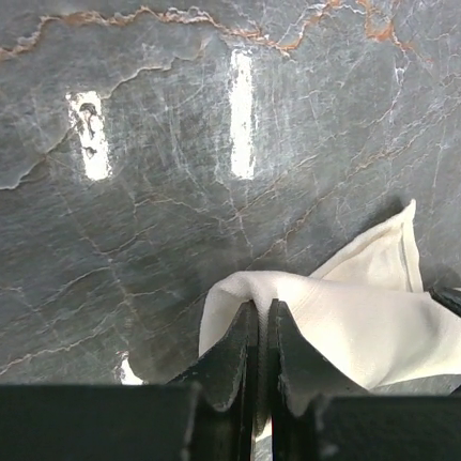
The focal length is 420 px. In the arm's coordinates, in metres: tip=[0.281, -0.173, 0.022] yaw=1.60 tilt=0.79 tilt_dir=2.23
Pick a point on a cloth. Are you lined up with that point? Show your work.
Cloth: pixel (362, 309)
Going straight down, the gripper lands at: (237, 292)
Gap right in the image ≈ 0.051 m
Gap up in the image ≈ -0.019 m
Image right, in the arm's axes = (cos(yaw), sin(yaw)) = (cos(1.60), sin(1.60)) = (-0.029, 1.000)
Image up, in the arm's axes = (-sin(yaw), cos(yaw)) = (-1.000, -0.029)
Move = gap right × image right + gap up × image up = 0.051 × (-0.029, 1.000) + (-0.019) × (-1.000, -0.029) = (0.018, 0.052) m
Target = tip + move = (0.281, -0.173) + (0.018, 0.052) = (0.299, -0.121) m
Distance to move = √(0.018² + 0.052²) = 0.055 m
Lined up (within 0.02 m)? 0.055 ≥ 0.02, so no
